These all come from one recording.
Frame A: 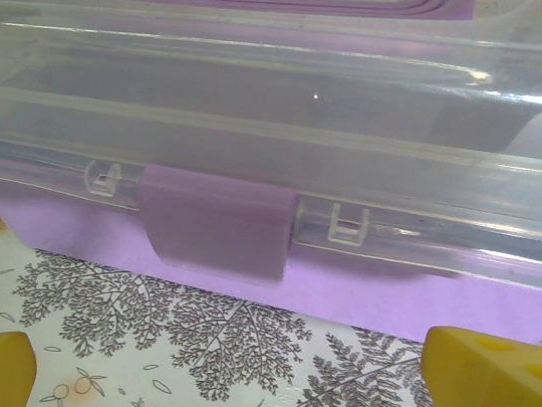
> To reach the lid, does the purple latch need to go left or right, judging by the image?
Right.
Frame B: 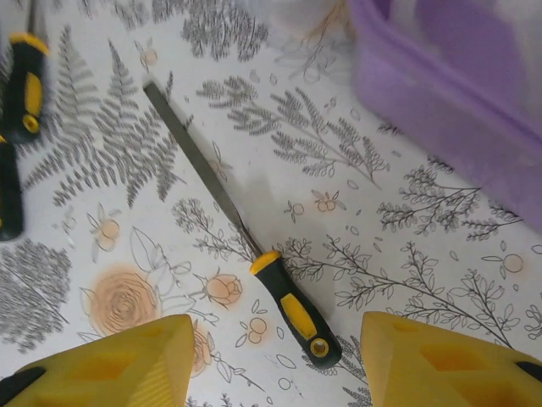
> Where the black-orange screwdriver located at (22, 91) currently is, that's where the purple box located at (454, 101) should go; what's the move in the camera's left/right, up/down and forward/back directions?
18.9 cm to the left, 3.1 cm up, 8.1 cm forward.
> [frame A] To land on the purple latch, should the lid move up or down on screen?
Down.
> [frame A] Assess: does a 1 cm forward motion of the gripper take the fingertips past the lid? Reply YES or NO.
NO.
